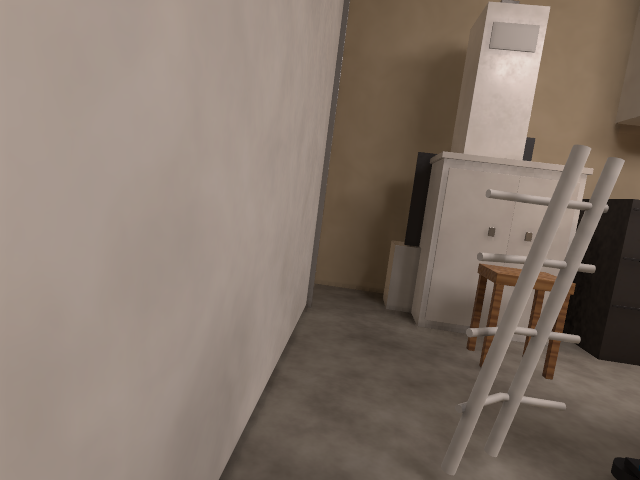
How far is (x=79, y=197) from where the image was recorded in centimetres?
38.8

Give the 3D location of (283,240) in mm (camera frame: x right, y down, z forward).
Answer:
(-148, 2, 1563)

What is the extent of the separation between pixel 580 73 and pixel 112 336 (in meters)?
3.978

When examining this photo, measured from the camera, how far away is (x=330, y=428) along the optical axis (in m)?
1.405

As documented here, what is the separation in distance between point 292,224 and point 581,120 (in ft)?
9.682

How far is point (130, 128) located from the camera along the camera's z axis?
456mm

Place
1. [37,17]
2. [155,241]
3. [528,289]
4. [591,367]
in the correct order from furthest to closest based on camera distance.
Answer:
[591,367] > [528,289] > [155,241] > [37,17]

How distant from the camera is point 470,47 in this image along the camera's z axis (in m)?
2.927

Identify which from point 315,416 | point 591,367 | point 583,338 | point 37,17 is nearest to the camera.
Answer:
point 37,17

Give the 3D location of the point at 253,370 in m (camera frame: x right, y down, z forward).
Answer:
(-0.229, 0.449, 1.328)

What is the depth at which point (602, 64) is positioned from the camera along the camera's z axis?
3210 mm

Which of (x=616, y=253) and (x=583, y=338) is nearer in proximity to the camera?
(x=616, y=253)

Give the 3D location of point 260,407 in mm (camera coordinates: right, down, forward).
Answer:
(-228, 643, 1483)

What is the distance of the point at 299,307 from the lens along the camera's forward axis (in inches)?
96.60

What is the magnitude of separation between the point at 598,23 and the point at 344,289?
120.89 inches

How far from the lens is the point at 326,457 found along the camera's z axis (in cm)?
124.7

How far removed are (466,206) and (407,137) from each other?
1.090m

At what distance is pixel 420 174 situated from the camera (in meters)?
3.039

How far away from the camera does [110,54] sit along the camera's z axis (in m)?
0.405

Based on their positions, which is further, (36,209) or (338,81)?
(338,81)

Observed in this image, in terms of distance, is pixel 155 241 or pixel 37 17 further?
pixel 155 241

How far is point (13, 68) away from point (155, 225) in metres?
0.269

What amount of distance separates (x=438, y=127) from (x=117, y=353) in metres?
3.370
